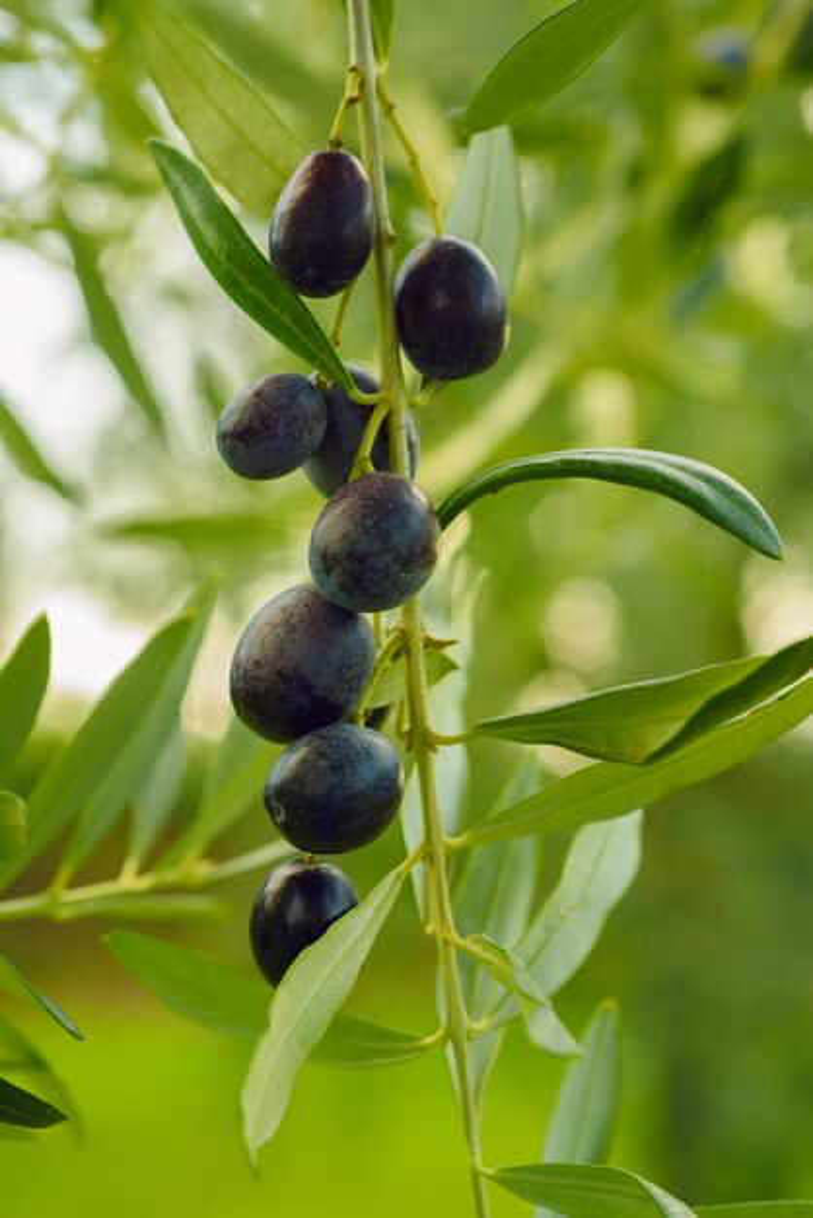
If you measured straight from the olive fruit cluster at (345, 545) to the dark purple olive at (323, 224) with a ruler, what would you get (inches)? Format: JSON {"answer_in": 2}
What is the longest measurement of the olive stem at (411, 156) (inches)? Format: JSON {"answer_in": 1}
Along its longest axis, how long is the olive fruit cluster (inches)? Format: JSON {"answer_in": 5}
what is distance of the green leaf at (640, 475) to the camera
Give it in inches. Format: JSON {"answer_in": 13}
